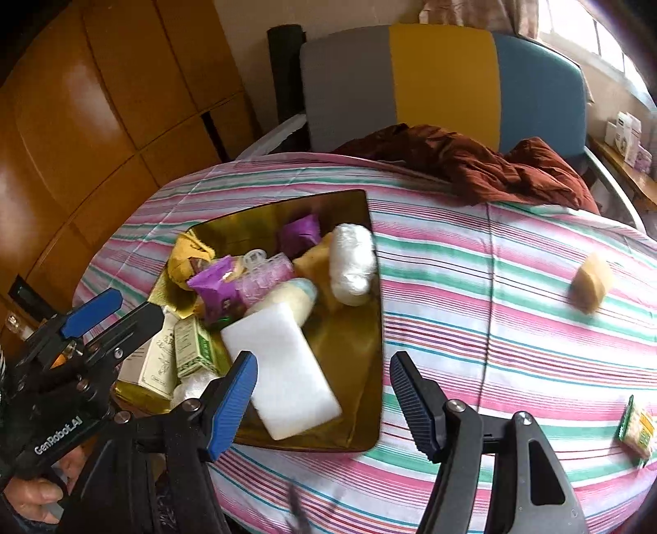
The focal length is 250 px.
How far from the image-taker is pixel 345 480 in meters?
0.15

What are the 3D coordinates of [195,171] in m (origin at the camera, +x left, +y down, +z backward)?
(0.599, -0.548, -0.992)

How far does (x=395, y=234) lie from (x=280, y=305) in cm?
18.9

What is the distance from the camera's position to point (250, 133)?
1209 mm

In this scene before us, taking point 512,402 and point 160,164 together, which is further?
point 160,164

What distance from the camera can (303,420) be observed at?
16.4cm

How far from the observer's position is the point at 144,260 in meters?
0.43

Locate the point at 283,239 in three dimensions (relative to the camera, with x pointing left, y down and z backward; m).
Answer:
(0.050, -0.061, -0.317)

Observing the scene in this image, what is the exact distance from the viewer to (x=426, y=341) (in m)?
0.21

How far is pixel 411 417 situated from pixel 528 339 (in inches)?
7.89

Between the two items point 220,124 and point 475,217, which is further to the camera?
point 220,124

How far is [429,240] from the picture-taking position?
0.28m

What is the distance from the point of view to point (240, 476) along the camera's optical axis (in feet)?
0.55

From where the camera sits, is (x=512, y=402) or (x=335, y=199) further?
(x=335, y=199)

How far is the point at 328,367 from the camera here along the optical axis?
22.2cm

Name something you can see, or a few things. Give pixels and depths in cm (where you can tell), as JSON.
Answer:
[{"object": "filled gold tray", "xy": [370, 415], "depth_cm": 18.7}, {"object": "cream box", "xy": [158, 362], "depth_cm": 21.6}, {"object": "green-and-white box", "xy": [193, 347], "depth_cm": 22.0}, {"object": "tan block", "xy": [591, 284]}]

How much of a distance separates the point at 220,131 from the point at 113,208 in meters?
0.66

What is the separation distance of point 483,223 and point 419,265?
13.1 cm
